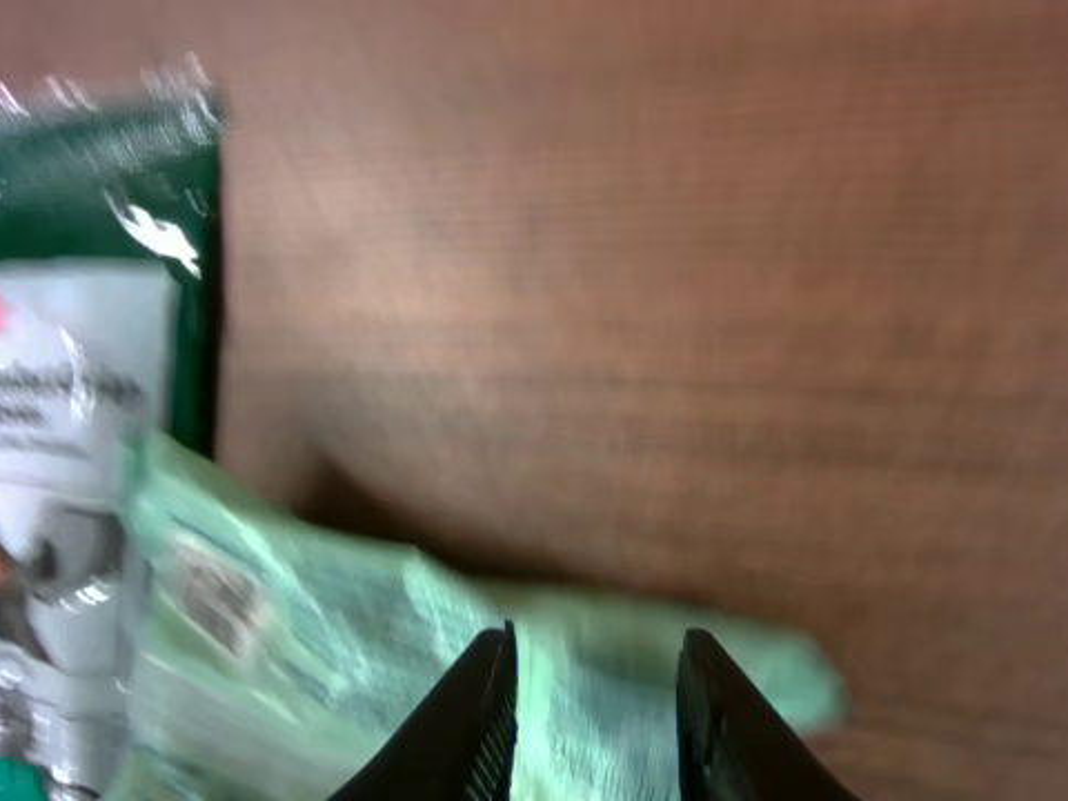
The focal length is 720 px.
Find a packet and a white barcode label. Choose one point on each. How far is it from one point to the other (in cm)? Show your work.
Packet: at (308, 626), depth ≈ 13.5 cm
White barcode label: at (219, 597), depth ≈ 14.1 cm
Difference in the image plane ≈ 2.0 cm
Depth difference = 14.1 - 13.5 = 0.6 cm
Straight-line distance = √(difference in the image plane² + depth difference²) = √(2.0² + 0.6²) = 2.1 cm
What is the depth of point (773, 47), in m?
0.127
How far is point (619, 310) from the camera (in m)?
0.135
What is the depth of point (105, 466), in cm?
15.6
